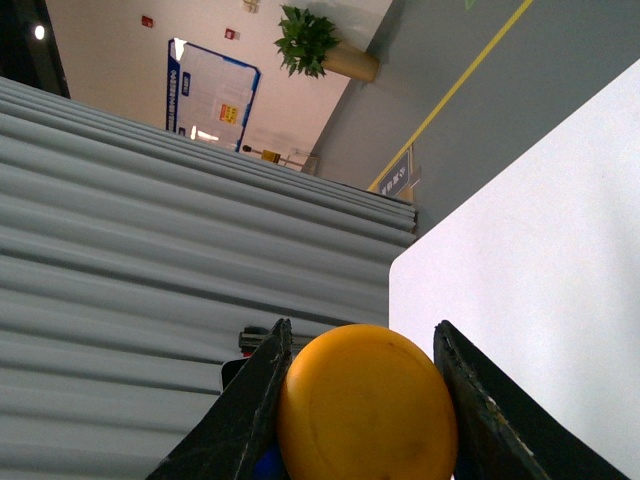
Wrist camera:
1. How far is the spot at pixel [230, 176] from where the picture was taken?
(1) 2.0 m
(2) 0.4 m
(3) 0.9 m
1
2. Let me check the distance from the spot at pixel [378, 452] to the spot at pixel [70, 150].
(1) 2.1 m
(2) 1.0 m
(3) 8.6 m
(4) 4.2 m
1
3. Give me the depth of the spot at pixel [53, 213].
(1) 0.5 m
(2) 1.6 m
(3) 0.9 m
2
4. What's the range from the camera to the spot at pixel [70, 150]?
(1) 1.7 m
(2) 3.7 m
1
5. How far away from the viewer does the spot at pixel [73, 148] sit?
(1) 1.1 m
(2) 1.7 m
2
